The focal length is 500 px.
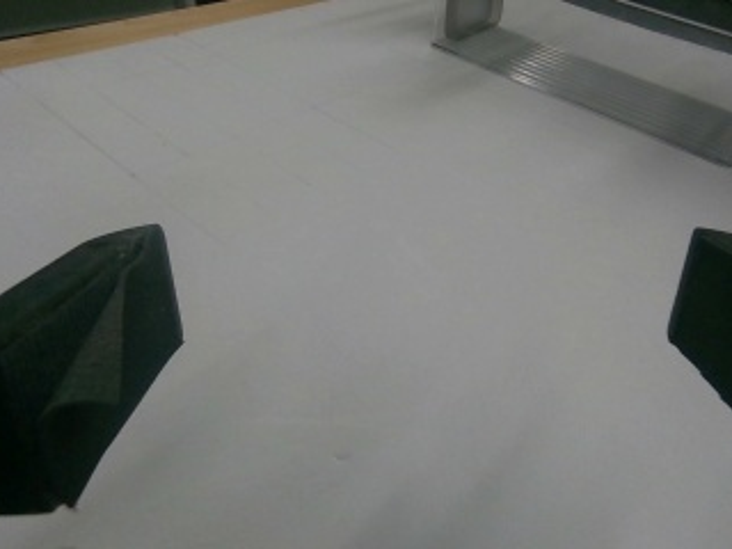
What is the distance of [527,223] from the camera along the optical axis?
0.254m

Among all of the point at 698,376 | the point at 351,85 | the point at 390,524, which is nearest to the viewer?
the point at 390,524

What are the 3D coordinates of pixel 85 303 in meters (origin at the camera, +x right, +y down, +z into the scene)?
(-0.035, 0.004, 0.065)

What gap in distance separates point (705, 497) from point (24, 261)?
0.879 ft

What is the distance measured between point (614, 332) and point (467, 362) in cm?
6.8

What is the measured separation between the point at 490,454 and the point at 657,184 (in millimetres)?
222

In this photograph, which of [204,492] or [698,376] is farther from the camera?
[698,376]

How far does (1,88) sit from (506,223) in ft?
1.015

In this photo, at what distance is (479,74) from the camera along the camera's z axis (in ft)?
1.274

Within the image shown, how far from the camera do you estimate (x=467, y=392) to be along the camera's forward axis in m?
0.178

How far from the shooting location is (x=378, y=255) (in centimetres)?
22.9

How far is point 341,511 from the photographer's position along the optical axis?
0.481ft

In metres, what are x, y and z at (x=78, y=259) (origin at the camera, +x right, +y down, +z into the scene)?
(-0.040, -0.002, 0.072)

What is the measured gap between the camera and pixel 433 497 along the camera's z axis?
0.494 ft

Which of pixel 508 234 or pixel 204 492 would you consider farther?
pixel 508 234

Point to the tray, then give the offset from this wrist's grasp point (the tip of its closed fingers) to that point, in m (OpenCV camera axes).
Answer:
[646,78], offset (0.226, -0.162, 0.298)

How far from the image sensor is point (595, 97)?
373 mm

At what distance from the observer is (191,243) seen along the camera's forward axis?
22.6cm
